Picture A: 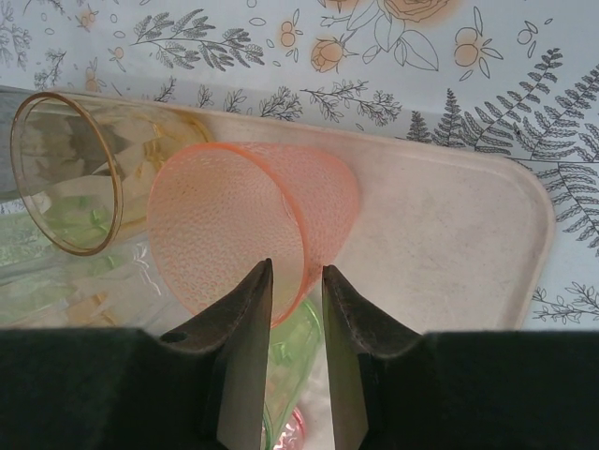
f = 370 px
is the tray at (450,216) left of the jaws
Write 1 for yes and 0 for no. 0
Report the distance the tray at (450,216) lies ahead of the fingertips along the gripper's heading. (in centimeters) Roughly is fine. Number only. 5
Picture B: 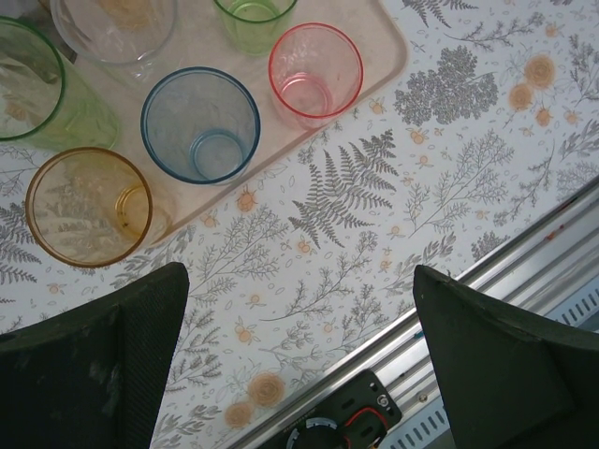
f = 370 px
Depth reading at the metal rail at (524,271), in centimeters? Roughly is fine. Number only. 44
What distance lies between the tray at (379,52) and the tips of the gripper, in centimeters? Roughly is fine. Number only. 36
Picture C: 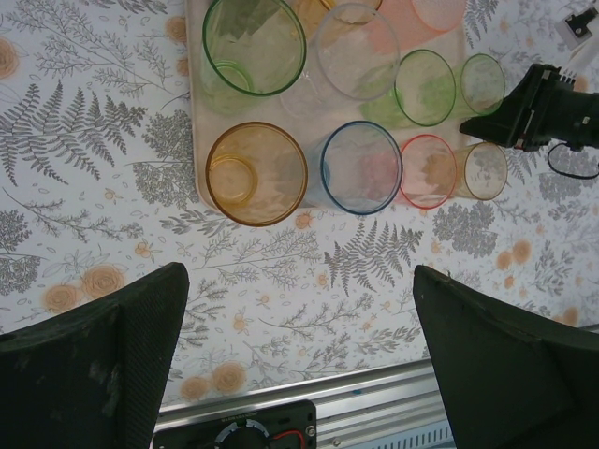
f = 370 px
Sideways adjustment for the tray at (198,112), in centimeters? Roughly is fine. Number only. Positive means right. -11
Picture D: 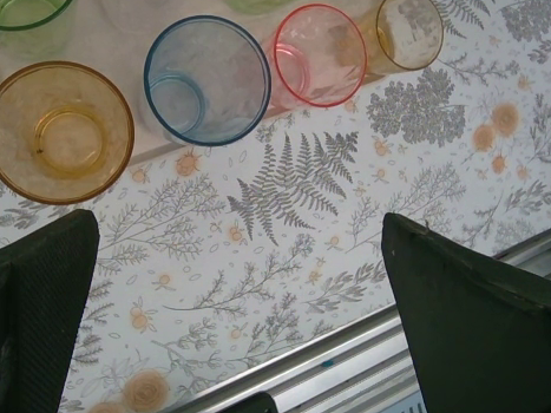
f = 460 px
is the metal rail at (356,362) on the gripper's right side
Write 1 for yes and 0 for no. 1
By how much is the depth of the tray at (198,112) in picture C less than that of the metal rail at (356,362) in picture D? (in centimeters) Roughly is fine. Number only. 8
